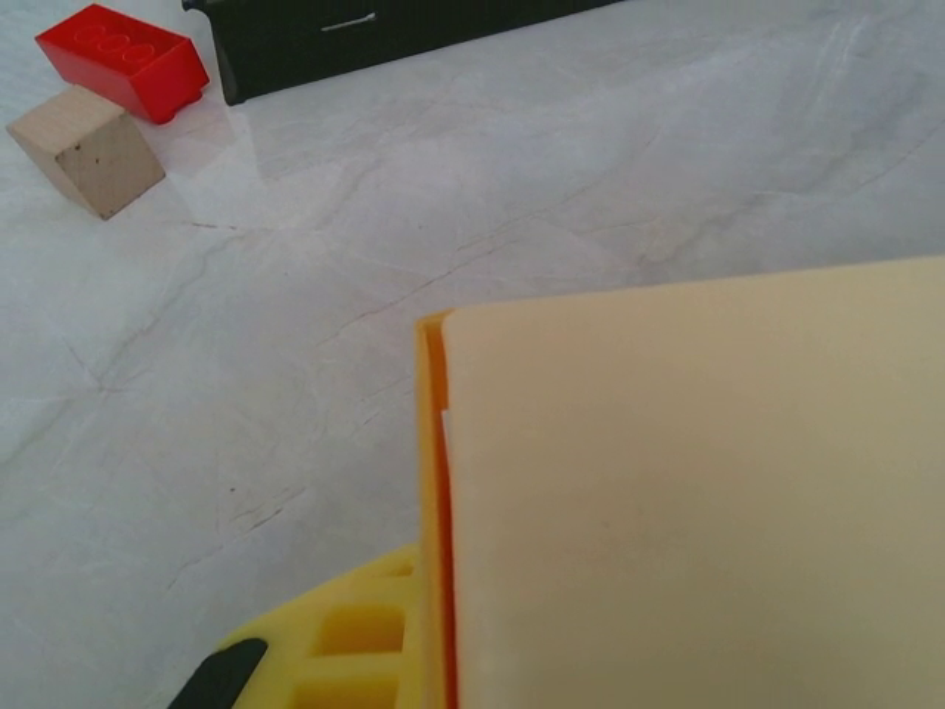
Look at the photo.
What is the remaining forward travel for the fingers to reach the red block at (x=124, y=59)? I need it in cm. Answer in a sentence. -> The approach depth from the fingertips to the red block at (x=124, y=59) is about 19.1 cm.
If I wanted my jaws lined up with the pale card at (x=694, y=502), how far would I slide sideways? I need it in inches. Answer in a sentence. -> The lateral offset of the pale card at (x=694, y=502) from the gripper fingertips is 0.9 in right.
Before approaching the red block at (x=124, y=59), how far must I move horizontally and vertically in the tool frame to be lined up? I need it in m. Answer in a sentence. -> To center the red block at (x=124, y=59) on the tool axis, the gripper moves 0.136 m left and 0.078 m up.
